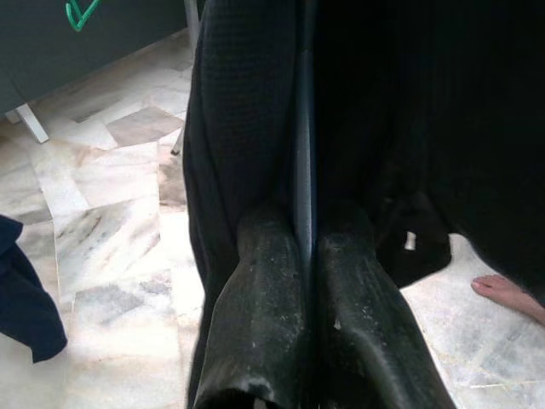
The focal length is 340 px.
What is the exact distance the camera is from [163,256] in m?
1.00

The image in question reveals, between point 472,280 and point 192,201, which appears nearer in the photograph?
point 192,201

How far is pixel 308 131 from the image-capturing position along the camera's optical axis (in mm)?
85

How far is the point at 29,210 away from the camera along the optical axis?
1.13 metres

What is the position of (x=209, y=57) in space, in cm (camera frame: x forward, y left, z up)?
(7.7, 1.5, 3.4)

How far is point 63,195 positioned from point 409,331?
135.0 centimetres

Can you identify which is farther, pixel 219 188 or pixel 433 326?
pixel 433 326

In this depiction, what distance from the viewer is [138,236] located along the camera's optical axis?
1048 millimetres

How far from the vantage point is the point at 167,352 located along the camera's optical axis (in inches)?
32.50

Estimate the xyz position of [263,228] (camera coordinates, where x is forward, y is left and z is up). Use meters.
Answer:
(0.080, 0.003, -0.005)

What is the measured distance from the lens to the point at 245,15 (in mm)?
71

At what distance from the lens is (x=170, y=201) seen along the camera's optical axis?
1.14m

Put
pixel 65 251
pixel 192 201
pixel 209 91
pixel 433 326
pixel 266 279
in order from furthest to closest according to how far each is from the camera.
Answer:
pixel 65 251
pixel 433 326
pixel 192 201
pixel 209 91
pixel 266 279

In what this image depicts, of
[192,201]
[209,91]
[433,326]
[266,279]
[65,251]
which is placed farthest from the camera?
[65,251]

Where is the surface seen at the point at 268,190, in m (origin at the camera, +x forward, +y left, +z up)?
(0.093, 0.002, 0.005)

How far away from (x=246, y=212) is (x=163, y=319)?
0.88 m

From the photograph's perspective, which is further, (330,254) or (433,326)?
(433,326)

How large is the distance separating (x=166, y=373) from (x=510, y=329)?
2.767 ft

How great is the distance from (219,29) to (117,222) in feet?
3.71

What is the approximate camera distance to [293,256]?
0.226ft

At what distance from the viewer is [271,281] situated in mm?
60

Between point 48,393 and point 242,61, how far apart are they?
3.233 ft
